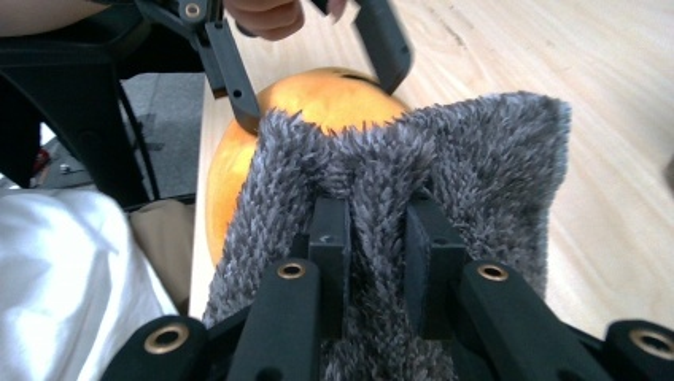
Pixel <61, 124> is how far from the camera? -> 41.2 centimeters
Compute the depth of pixel <367, 92> in camera coordinates. -> 15.3 centimeters
Tell me the distance from the viewpoint to pixel <608, 48>. -> 32.9 centimeters
